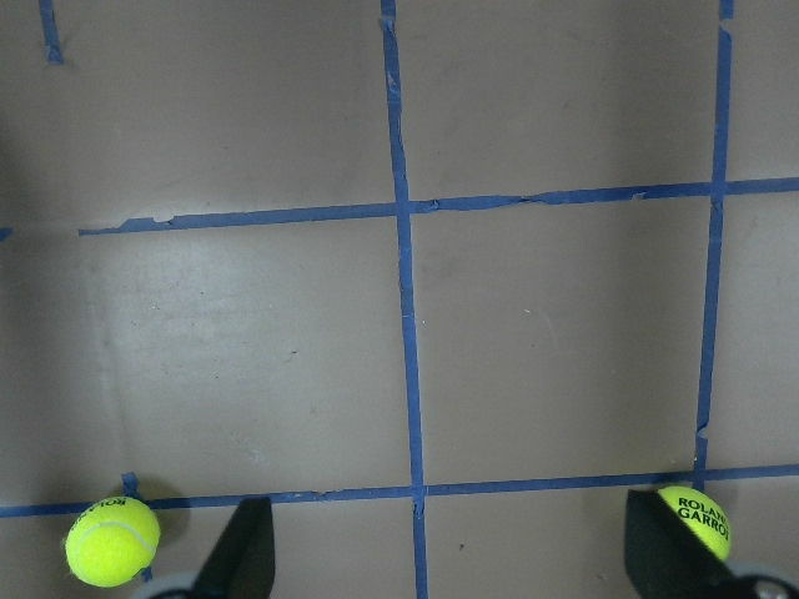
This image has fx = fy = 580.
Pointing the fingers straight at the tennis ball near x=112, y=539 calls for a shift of 234 millimetres left and 151 millimetres down.
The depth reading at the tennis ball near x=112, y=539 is 438 millimetres.
